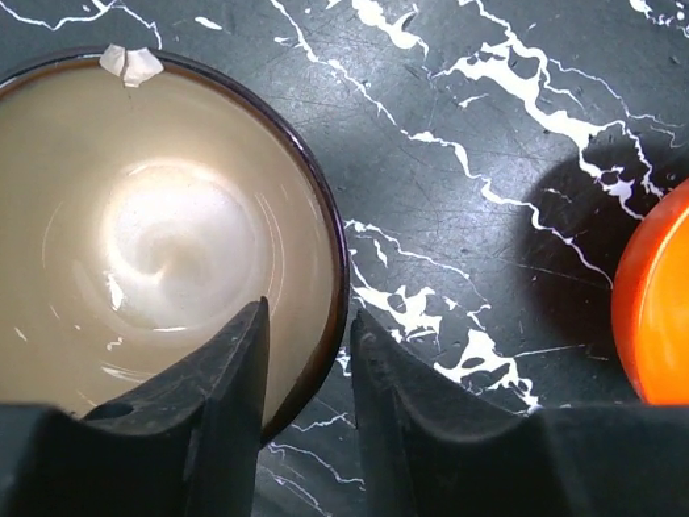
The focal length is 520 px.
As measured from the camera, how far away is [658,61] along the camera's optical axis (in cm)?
20.5

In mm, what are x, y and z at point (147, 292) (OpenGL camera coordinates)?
(-64, -11, -165)

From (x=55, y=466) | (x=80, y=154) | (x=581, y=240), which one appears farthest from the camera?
(x=581, y=240)

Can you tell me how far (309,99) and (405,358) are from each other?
0.128 metres

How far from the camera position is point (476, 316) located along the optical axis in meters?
0.221

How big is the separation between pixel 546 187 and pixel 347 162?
8.1cm

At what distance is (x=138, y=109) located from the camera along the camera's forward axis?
132 mm

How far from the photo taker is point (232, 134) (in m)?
0.137

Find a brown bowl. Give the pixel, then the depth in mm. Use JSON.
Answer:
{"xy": [128, 233], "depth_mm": 159}

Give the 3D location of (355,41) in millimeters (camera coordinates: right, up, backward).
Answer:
(4, 83, -195)

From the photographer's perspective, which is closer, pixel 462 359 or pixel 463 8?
pixel 463 8

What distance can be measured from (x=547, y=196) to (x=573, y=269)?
0.033 meters

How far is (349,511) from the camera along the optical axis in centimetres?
23.6

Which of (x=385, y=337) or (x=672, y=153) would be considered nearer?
(x=385, y=337)

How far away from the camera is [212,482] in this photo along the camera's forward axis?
0.068 meters

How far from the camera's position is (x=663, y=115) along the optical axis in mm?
210

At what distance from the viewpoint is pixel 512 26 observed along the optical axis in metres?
0.198

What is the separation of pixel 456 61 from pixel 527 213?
0.067 metres
